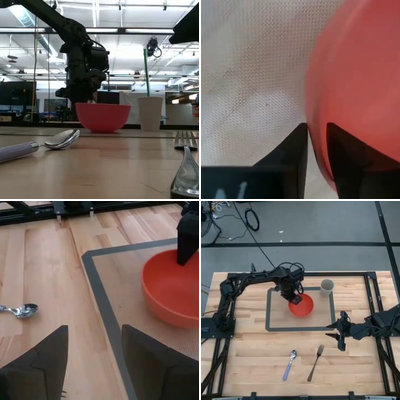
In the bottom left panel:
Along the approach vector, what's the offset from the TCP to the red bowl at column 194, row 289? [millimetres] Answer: Still 229 mm.
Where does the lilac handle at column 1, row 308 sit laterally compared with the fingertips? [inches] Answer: It comes to 6.4 in left.
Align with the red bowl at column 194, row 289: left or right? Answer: Pretty sure it's right.
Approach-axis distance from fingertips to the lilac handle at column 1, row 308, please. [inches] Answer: Something like 8.8 in.
